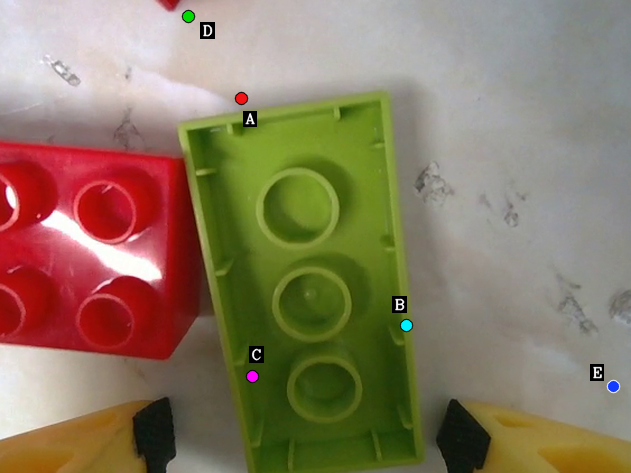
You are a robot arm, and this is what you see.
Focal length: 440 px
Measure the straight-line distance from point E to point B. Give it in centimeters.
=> about 5.3 centimetres
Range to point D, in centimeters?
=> about 7.6 centimetres
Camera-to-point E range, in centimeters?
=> about 9.0 centimetres
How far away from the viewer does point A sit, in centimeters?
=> about 7.9 centimetres
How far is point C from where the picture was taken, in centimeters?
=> about 7.9 centimetres
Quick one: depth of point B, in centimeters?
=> about 7.2 centimetres
